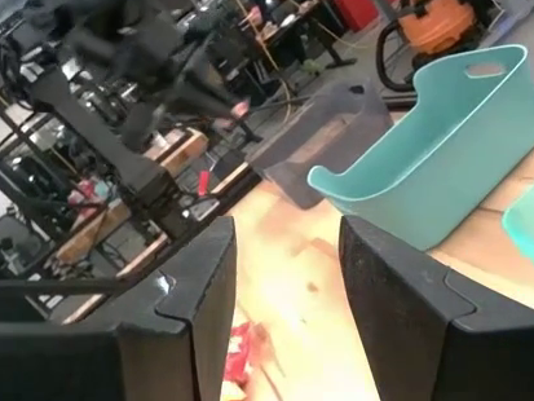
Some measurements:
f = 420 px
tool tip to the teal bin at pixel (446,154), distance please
245 millimeters
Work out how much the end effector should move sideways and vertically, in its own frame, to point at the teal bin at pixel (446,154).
right: 129 millimeters, down: 46 millimeters
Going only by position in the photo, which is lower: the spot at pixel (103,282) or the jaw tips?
the spot at pixel (103,282)
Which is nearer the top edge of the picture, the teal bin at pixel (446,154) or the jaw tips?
the teal bin at pixel (446,154)
